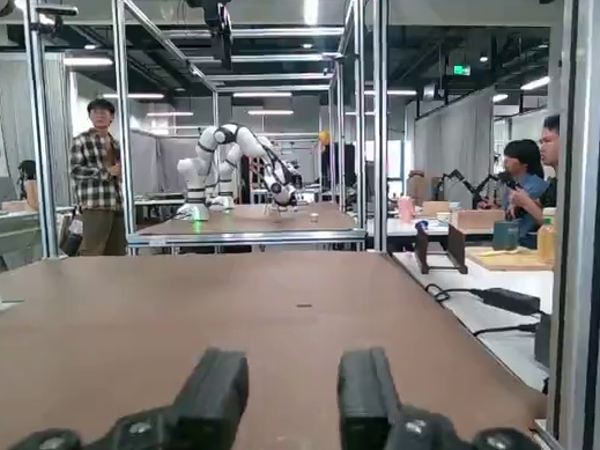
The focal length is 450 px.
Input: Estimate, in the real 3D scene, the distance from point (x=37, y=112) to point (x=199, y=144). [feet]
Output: 3.8 ft
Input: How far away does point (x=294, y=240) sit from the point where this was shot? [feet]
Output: 7.4 ft
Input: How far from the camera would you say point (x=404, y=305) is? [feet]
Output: 3.0 ft
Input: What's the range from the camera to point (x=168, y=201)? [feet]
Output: 17.0 ft
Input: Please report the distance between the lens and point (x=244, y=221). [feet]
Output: 9.7 ft
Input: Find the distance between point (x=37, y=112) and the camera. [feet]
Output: 5.4 ft
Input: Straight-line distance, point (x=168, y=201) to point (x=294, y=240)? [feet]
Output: 10.8 ft
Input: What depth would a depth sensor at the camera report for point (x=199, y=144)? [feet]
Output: 9.0 ft
